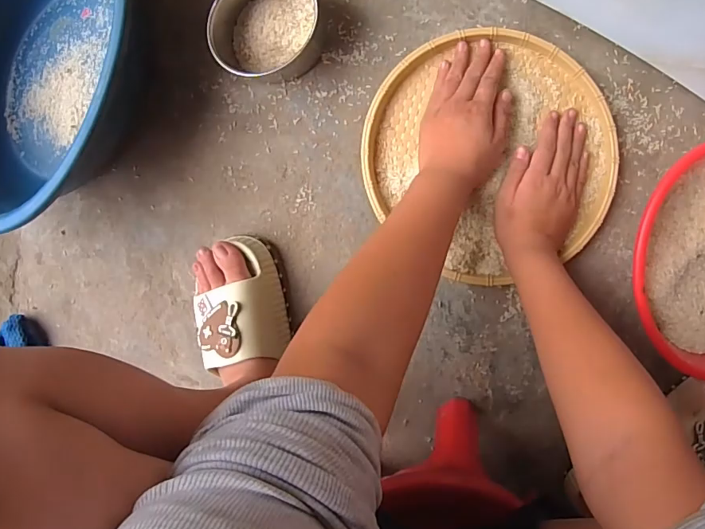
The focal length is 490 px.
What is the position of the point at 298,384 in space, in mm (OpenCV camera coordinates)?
(-30, 64, 255)

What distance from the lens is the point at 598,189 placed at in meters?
0.472

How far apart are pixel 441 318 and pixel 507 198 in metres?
0.156

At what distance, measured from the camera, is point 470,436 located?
1.642ft

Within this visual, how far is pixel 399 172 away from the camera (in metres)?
0.512

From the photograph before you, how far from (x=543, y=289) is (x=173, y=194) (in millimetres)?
437

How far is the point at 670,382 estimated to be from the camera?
1.604 ft

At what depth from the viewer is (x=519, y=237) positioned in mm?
447

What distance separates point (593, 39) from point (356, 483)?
1.625 ft

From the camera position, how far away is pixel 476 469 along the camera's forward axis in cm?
46.1

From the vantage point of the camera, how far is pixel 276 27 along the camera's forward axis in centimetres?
50.0

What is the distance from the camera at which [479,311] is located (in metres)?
0.528

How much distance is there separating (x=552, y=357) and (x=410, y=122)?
287 mm

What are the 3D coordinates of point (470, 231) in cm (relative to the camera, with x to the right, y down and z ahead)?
(12.4, -3.5, 50.6)

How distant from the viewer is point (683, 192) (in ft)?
1.435

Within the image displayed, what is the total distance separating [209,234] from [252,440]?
0.400 m

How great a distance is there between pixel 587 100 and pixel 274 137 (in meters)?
0.350

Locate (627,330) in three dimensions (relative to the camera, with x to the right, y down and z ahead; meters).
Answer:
(0.315, 0.081, 0.501)
